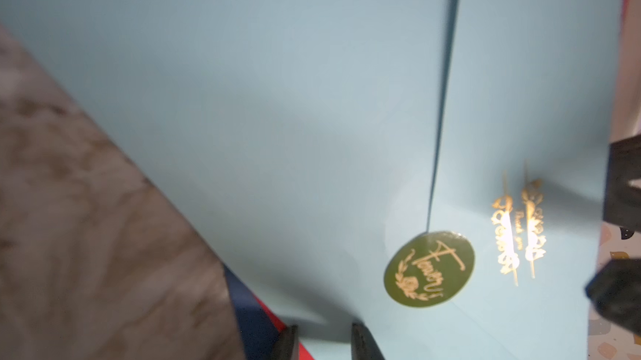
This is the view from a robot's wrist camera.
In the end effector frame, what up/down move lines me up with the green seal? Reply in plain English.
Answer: Approximately 1.0 inches up.
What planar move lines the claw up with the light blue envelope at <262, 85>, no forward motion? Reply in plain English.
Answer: 0.5 inches to the left and 3.3 inches up, then it's aligned.
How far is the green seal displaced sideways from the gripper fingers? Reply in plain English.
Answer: I'd say 1.5 inches to the right.
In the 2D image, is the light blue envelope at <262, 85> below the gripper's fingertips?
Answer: No.
